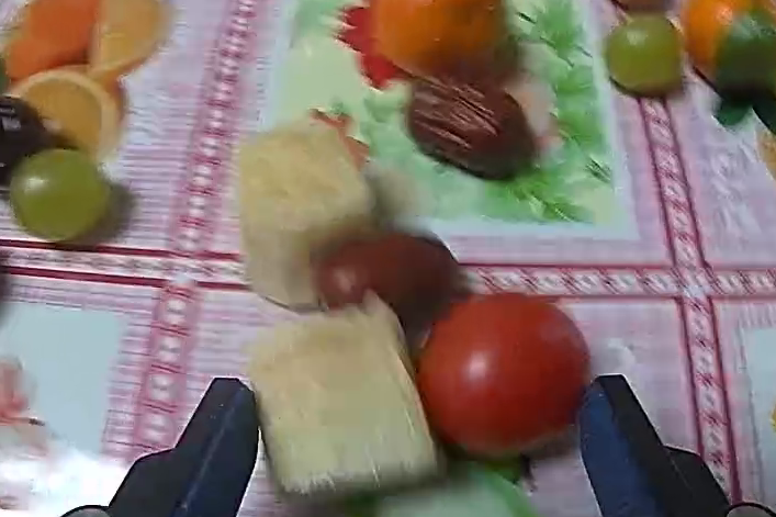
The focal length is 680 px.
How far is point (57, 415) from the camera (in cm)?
13.4
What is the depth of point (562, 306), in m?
0.15
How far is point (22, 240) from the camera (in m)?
0.16
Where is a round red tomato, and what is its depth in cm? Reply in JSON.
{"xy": [502, 364], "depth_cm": 11.6}
